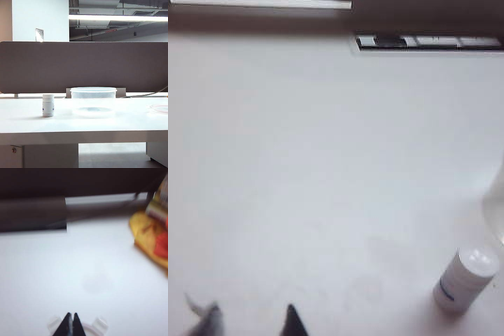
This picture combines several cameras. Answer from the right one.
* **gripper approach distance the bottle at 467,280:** 0.183 m.
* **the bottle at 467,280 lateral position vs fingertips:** 0.141 m right.
